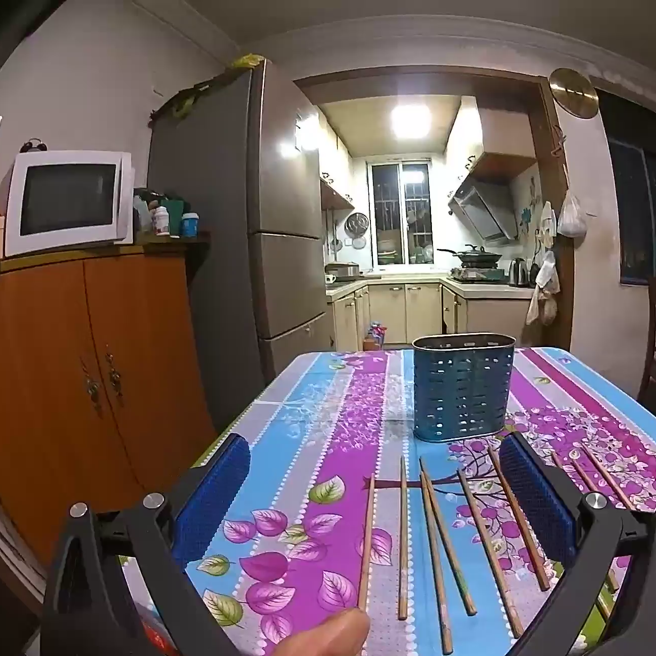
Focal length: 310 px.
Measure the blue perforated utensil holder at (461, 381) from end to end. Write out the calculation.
Real span: about 15.9 cm
Opposite edges: (463, 333), (465, 438)
Span in pixels = sqrt((465 - 463)^2 + (438 - 333)^2) = 105 px
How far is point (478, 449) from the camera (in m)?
0.41
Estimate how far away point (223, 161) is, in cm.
85.4
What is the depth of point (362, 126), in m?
2.44
